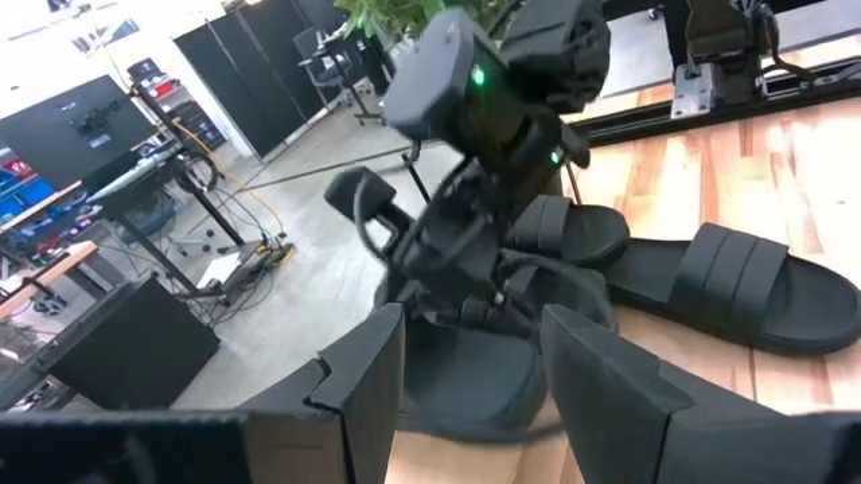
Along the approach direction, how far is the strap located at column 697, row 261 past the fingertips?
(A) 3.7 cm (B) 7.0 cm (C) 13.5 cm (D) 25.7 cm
D

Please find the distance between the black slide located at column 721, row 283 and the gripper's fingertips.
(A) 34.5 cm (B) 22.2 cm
A

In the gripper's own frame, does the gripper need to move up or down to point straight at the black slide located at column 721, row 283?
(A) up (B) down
B

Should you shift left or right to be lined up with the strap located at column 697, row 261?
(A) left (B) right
B

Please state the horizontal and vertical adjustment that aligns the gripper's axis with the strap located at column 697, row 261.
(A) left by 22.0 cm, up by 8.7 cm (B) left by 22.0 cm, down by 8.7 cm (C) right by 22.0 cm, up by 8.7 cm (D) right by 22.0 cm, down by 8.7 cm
D

